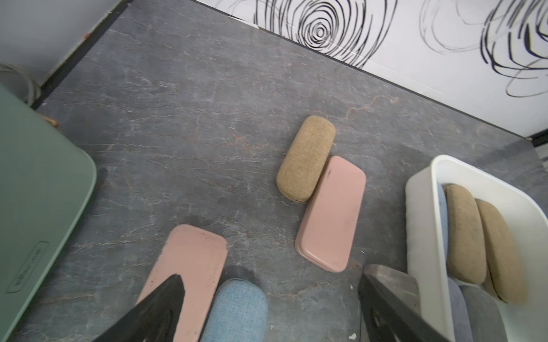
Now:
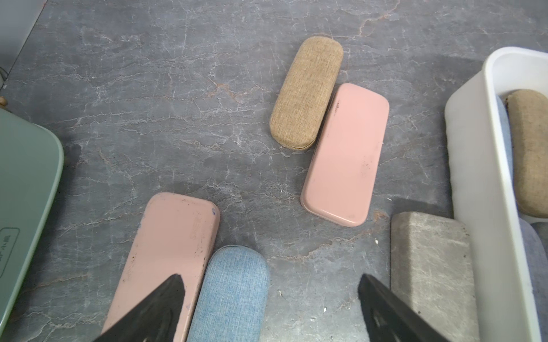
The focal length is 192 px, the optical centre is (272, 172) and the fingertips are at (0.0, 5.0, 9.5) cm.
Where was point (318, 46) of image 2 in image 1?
[318, 124]
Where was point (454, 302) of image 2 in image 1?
out of view
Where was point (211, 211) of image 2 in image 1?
[225, 246]
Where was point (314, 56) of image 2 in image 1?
[315, 131]
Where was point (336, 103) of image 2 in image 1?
[328, 170]
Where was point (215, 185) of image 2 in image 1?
[225, 222]
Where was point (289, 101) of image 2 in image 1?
[294, 163]
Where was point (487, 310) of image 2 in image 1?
out of view
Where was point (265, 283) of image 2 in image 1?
[265, 315]
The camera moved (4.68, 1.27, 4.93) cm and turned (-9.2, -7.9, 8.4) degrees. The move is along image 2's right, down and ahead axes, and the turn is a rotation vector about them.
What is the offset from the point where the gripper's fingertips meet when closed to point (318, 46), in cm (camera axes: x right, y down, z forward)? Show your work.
Same point in image 1: (318, 124)
Lens distortion: small, but non-square pixels can throw off triangulation
Depth ≈ 25.4 cm
Right of the camera ≈ 6.1 cm
Down from the camera ≈ -15.7 cm
Offset = (right, down, depth) - fingertips = (6.1, -15.7, 25.4) - (0.0, 5.0, 9.5) = (6.1, -20.7, 15.9) cm
Between the fingers? no
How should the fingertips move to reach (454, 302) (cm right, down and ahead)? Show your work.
Same point in image 1: out of view, so can't triangulate
Depth ≈ 18.2 cm
Right of the camera ≈ 17.3 cm
Down from the camera ≈ 11.6 cm
Offset = (right, down, depth) - fingertips = (17.3, 11.6, 18.2) - (0.0, 5.0, 9.5) = (17.3, 6.6, 8.7) cm
Between the fingers? no
